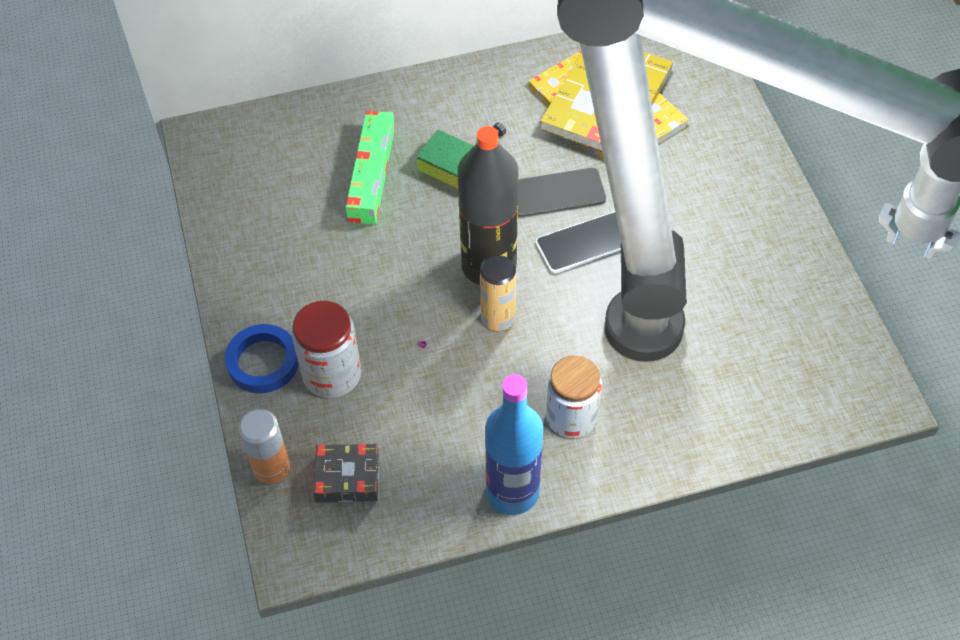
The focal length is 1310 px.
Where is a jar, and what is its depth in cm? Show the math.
Pixel: (573, 396)
Endpoints: (547, 394), (599, 398)
Size in pixels = √((599 - 547)² + (398 - 394)²) = 52 px
True size ≈ 7.2 cm
Depth = focal length × true size / size in pixels = 1310 × 7.2 / 52 = 181.4 cm
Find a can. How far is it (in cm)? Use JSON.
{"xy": [498, 292], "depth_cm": 191.6}
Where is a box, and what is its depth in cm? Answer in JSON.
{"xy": [370, 167], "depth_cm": 213.5}
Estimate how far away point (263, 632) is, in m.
2.511
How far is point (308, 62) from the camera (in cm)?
223.8
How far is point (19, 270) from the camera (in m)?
2.977
